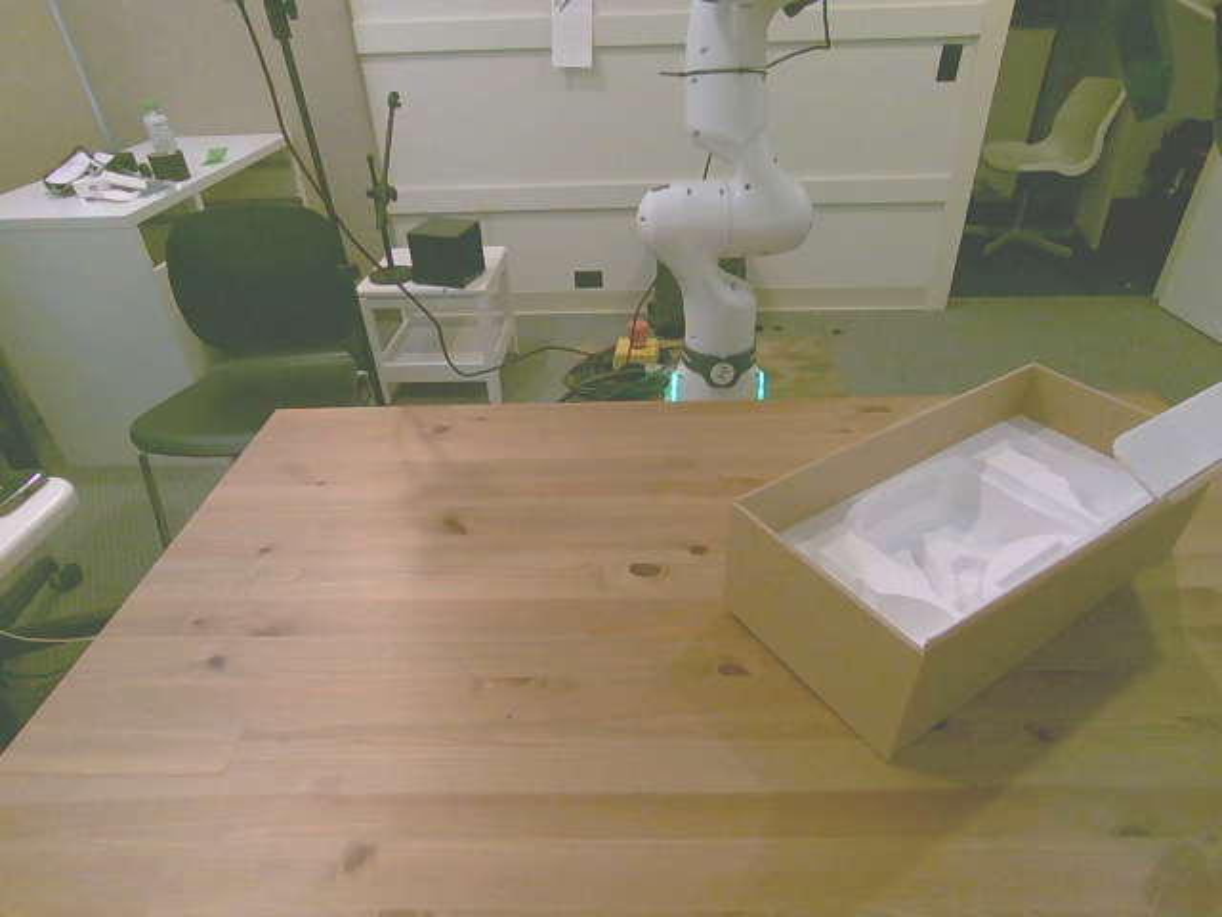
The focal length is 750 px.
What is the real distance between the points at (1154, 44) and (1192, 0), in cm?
9.7
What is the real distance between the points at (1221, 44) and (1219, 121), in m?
0.051
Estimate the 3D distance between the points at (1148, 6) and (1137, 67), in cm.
3.2
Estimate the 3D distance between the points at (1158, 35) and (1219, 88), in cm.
9.6
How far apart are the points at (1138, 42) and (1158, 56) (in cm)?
1.6
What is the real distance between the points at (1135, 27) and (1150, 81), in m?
0.035
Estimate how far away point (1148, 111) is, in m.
0.443
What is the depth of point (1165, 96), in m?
0.434
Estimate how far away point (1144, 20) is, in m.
0.440
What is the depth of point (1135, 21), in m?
0.445
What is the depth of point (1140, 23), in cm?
44.2
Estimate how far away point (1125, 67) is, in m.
0.452
